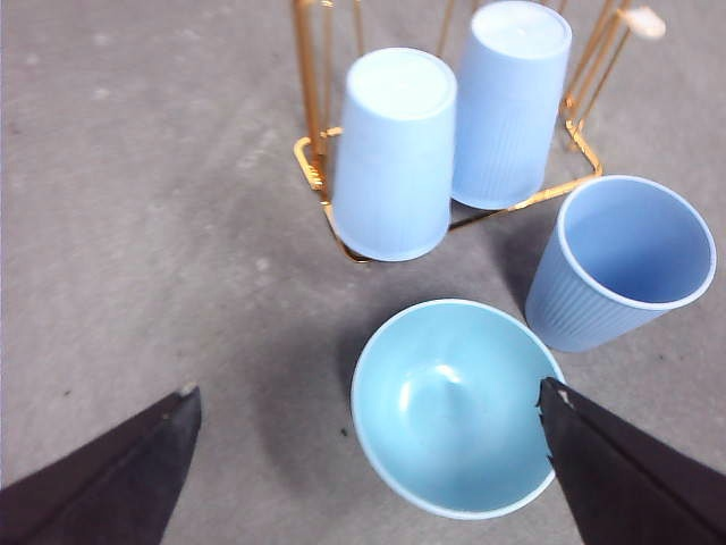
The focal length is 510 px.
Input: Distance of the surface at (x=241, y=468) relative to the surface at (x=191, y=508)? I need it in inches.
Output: 1.4 inches
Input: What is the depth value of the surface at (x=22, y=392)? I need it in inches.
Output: 13.2 inches
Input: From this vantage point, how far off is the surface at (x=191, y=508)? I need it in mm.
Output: 308 millimetres
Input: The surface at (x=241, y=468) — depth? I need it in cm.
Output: 31.9 centimetres
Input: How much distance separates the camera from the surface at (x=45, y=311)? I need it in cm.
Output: 36.3 centimetres
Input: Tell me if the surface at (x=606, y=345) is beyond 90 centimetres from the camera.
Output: no
